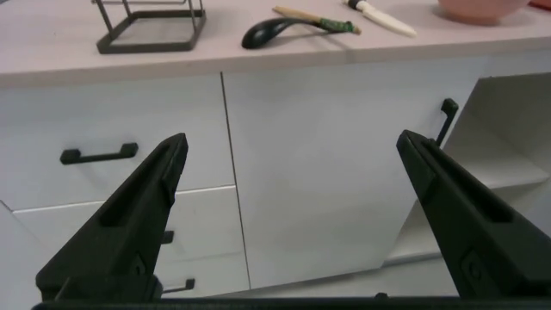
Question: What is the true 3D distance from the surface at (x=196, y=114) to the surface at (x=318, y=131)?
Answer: 7.2 inches

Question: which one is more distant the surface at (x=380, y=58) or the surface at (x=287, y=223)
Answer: the surface at (x=287, y=223)

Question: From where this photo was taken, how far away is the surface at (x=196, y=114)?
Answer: 15.3 inches

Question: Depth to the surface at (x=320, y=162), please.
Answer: 19.0 inches

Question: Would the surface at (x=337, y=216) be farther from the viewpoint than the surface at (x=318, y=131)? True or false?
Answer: true

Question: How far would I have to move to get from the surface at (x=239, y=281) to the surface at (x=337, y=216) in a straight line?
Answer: 12.8 inches

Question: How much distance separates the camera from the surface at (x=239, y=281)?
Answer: 28.8 inches

